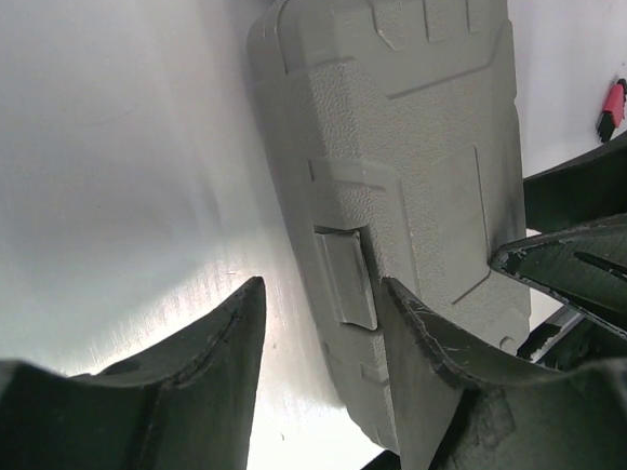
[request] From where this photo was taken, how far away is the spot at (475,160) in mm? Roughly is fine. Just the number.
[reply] 179
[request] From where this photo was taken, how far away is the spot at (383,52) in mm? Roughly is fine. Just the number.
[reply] 140
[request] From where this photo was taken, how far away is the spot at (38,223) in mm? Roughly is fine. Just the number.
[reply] 129
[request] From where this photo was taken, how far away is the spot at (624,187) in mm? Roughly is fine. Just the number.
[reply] 222
